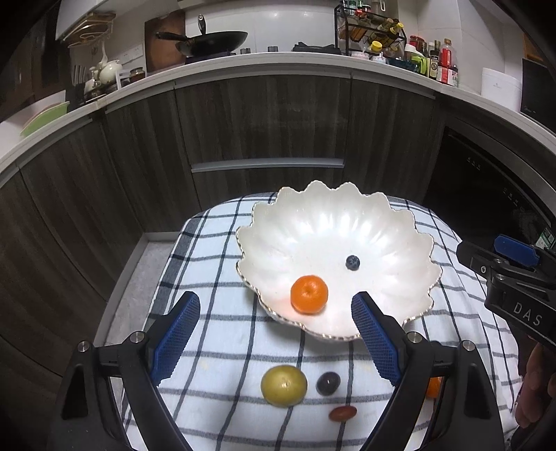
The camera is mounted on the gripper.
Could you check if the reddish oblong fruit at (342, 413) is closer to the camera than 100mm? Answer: No.
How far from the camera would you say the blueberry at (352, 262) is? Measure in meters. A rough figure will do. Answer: ~0.30m.
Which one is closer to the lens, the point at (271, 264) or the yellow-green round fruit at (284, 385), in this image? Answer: The yellow-green round fruit at (284, 385).
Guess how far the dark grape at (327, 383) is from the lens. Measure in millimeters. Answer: ~177mm.
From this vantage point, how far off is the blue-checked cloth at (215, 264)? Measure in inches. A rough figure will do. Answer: ~13in.
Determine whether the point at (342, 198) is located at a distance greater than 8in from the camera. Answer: Yes.
